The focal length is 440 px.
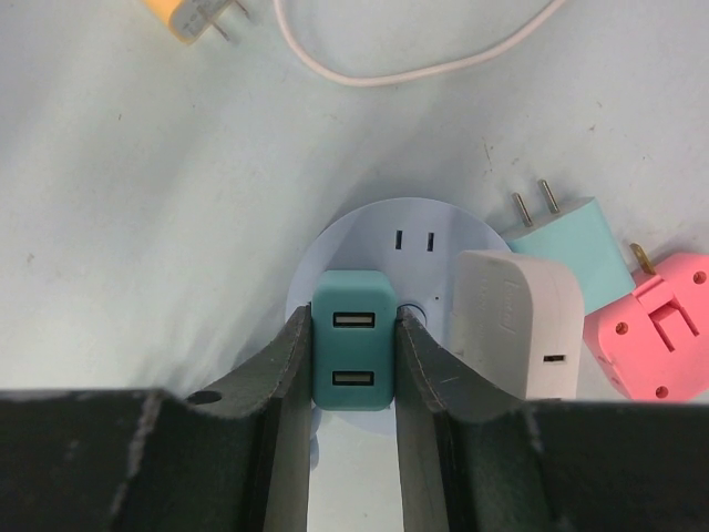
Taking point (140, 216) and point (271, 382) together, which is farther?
point (140, 216)

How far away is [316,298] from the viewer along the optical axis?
0.130m

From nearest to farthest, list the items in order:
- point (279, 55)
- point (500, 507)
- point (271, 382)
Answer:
point (500, 507)
point (271, 382)
point (279, 55)

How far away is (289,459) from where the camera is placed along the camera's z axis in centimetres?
7.8

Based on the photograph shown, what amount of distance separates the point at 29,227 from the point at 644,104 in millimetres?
283

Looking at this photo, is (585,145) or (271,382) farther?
(585,145)

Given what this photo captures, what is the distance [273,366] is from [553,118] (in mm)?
170

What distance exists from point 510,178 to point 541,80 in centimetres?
4.5

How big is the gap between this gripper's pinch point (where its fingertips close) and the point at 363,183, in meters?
0.071

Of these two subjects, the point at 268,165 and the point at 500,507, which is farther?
the point at 268,165

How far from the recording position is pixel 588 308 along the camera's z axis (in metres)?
0.177

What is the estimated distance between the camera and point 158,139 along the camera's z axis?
19.1cm

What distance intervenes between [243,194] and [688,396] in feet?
0.723

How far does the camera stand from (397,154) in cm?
19.3

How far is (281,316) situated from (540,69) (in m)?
0.160

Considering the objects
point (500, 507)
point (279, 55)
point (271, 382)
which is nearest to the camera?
point (500, 507)

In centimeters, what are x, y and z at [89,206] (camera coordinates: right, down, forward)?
(-12.2, -2.8, 19.4)

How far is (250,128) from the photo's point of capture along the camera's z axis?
0.626ft

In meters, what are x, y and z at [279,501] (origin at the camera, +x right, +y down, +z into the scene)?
(-0.013, 0.039, 0.072)

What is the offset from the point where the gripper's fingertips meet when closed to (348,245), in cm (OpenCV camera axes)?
(-0.3, -2.6, 2.1)

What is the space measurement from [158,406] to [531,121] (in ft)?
0.649

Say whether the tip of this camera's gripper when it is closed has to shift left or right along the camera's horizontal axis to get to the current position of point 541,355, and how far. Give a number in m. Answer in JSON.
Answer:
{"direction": "right", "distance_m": 0.051}

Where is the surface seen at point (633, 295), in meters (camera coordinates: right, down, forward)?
(0.121, 0.012, 0.190)

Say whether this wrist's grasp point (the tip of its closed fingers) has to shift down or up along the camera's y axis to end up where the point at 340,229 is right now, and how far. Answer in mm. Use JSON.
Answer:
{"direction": "up", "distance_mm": 32}

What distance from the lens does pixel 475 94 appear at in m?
0.191

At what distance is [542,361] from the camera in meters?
0.119

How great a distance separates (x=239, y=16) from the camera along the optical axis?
0.605 feet
